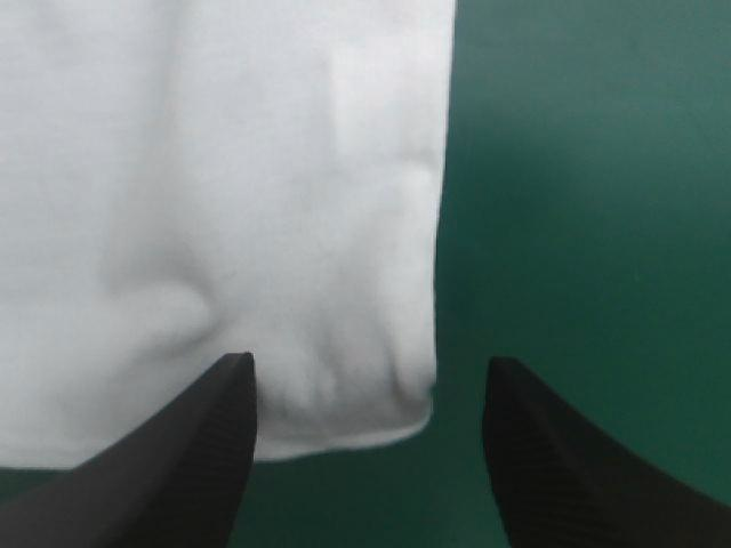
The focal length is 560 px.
Q: Relative to my fingertips, how far to the side is the white T-shirt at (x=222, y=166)?
A: Should be 1.2 in to the left.
Q: In the gripper's own coordinates, how far up or down is the white T-shirt from its approach axis?
A: Shift 1.9 in up to line up.
